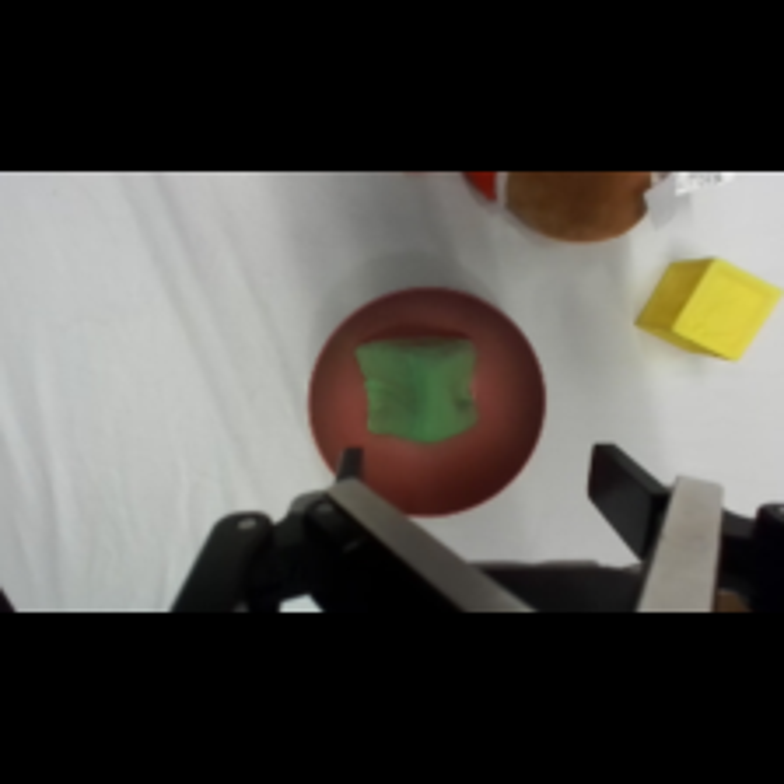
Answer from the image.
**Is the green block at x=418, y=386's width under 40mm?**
no

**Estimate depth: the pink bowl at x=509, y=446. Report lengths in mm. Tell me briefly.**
Depth: 340mm.

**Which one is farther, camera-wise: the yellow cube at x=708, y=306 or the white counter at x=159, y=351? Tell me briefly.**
The white counter, by depth.

